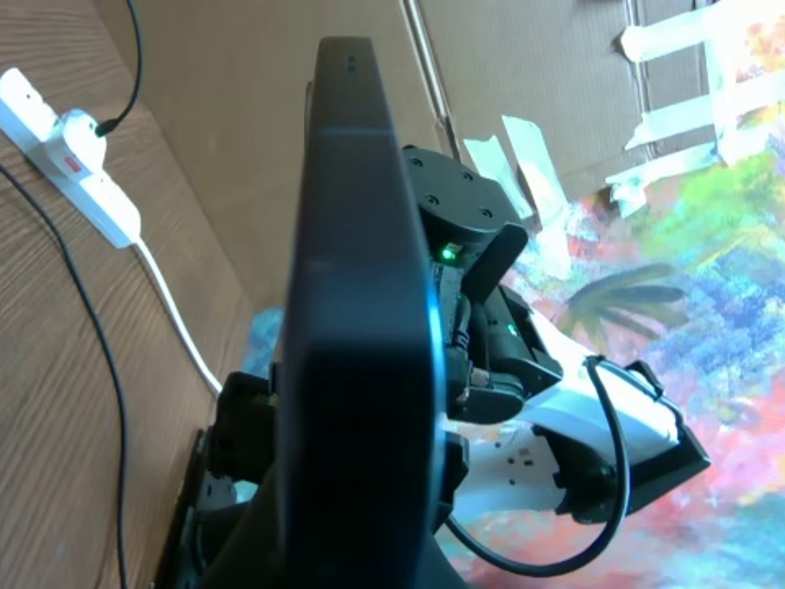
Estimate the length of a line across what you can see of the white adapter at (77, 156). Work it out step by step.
Real size ≈ 19.8 cm
Edges: (0, 76), (139, 220)
Apparent size = sqrt((139 - 0)^2 + (220 - 76)^2) = 200 px
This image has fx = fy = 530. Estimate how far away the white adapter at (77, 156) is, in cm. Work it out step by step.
Depth = focal length * real size / apparent size = 530 * 19.8 / 200 = 52.5 cm
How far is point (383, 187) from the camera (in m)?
0.069
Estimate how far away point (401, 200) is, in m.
0.066
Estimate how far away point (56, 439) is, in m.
0.415
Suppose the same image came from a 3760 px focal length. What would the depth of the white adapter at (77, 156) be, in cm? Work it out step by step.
Depth = focal length * real size / apparent size = 3760 * 19.8 / 200 = 372.2 cm
